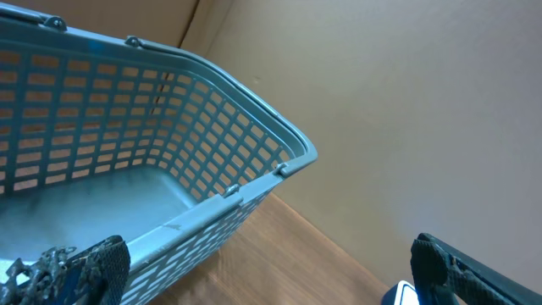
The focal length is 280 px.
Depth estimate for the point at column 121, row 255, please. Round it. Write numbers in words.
Nine centimetres
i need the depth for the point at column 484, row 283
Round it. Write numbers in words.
Six centimetres
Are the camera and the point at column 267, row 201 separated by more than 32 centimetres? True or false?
True
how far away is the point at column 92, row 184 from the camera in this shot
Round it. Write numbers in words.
Forty-four centimetres
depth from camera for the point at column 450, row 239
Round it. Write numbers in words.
Sixty-seven centimetres
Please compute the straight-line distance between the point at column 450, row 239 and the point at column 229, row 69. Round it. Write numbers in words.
Seventy-three centimetres
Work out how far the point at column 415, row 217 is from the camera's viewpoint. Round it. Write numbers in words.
Sixty-nine centimetres
